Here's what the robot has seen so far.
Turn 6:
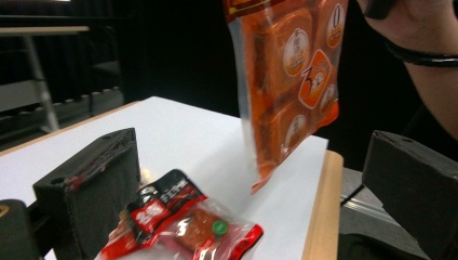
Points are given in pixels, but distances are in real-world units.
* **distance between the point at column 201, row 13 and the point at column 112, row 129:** 0.964 m
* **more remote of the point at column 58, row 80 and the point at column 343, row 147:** The point at column 58, row 80
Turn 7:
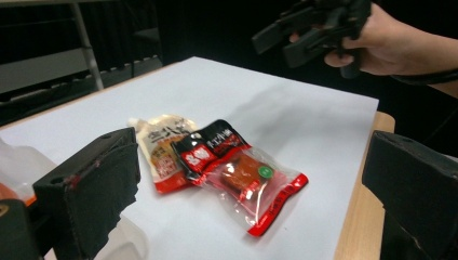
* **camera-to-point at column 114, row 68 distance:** 2.294 m
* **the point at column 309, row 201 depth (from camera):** 0.271 m
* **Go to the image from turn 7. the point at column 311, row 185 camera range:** 0.292 m
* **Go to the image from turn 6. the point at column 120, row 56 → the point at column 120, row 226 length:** 1.392 m
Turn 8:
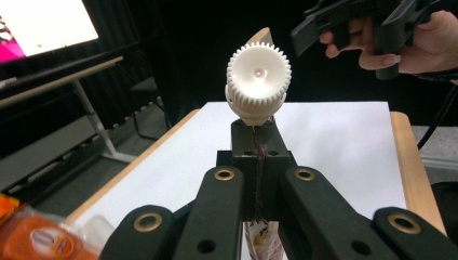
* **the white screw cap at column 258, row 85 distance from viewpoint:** 0.085 m
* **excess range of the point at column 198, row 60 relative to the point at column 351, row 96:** 0.315 m
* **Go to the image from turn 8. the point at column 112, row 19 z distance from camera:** 2.226 m
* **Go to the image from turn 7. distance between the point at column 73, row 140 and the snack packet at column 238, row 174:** 0.269 m
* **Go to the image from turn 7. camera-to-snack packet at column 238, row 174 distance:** 0.272 m
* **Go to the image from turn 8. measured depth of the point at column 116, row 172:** 1.666 m
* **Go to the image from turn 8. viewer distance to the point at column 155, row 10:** 1.406 m
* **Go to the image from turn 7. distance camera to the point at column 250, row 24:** 1.255 m
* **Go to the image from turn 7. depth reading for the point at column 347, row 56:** 0.290 m
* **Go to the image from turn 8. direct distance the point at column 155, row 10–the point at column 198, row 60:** 0.378 m
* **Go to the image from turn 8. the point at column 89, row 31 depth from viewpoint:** 1.518 m
